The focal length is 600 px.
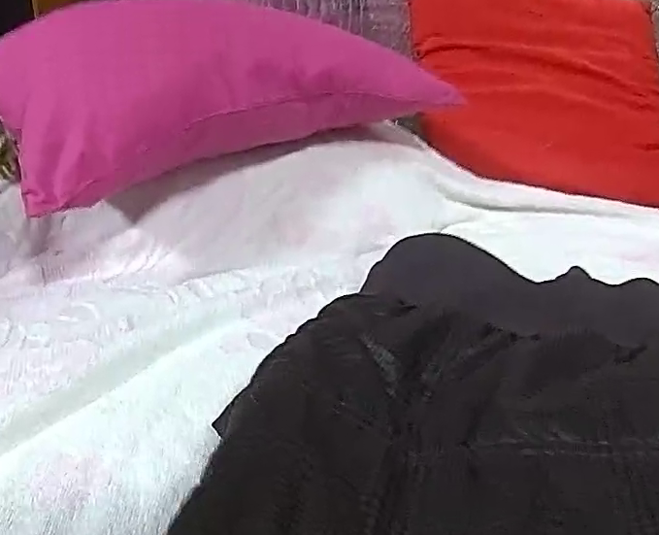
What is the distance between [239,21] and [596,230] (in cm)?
39.5

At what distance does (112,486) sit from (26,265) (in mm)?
314

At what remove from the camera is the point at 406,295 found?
13.36 inches

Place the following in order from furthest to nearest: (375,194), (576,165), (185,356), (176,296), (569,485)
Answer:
(576,165) > (375,194) > (176,296) > (185,356) > (569,485)

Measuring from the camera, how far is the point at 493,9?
2.725ft

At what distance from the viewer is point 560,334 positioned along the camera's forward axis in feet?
0.97

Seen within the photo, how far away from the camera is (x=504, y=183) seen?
2.170 ft

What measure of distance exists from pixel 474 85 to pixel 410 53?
0.639ft

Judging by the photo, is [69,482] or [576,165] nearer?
[69,482]

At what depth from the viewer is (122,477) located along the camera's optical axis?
0.26 metres

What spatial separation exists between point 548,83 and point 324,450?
0.74 metres

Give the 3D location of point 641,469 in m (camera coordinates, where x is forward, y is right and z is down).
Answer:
(0.198, 0.124, 0.067)

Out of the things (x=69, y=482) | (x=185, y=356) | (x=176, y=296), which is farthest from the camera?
(x=176, y=296)

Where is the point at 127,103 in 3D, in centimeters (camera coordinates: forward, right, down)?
(42.1, -14.4, -12.9)

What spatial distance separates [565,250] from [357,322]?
318mm

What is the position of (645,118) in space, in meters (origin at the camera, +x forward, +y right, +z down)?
(0.764, 0.466, -0.236)

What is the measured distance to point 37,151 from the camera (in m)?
0.40

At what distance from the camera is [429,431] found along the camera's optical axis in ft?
0.75

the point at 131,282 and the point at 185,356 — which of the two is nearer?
the point at 185,356

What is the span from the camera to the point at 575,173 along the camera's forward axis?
28.91 inches

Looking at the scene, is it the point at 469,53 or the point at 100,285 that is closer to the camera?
the point at 100,285

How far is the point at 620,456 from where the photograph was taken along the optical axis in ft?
0.68

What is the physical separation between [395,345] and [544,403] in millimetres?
75
